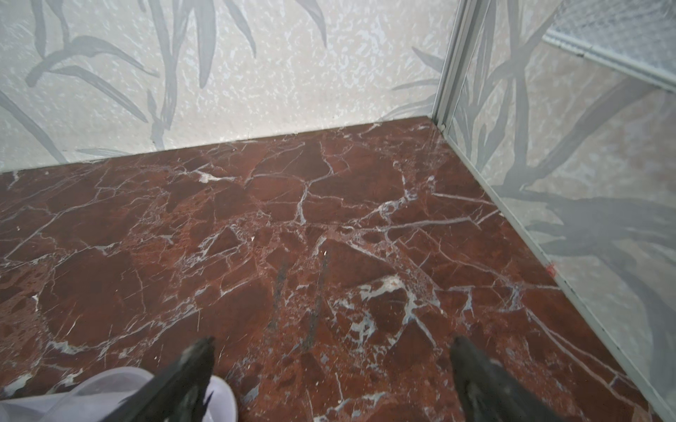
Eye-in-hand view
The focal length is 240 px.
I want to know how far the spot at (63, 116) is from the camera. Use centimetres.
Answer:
Its depth is about 44.8 centimetres.
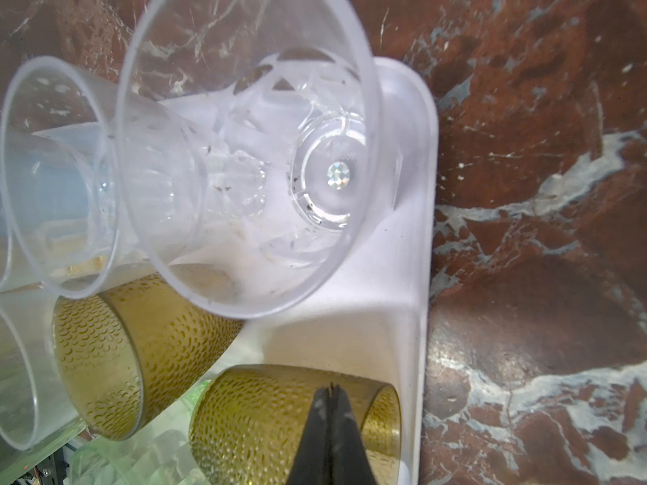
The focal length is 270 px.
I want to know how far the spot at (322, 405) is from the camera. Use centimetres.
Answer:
Its depth is about 8.2 centimetres.
